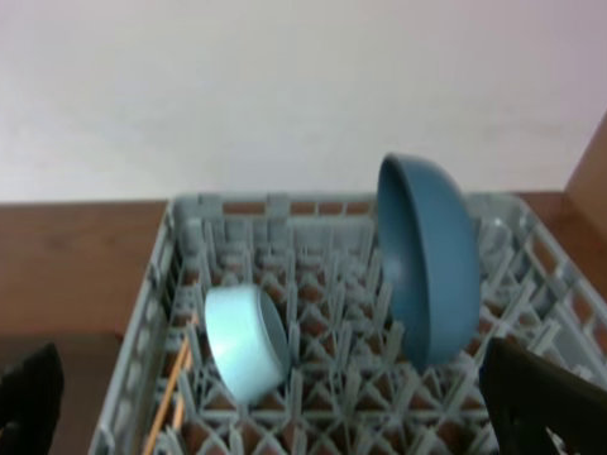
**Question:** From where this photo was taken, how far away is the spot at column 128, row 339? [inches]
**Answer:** Approximately 15.1 inches.

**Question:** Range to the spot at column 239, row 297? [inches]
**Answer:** Approximately 15.4 inches.

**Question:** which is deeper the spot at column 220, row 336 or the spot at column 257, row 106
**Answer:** The spot at column 257, row 106.

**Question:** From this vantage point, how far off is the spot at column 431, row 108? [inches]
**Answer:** Approximately 25.8 inches.

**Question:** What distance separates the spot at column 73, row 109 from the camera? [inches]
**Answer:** Approximately 23.6 inches.

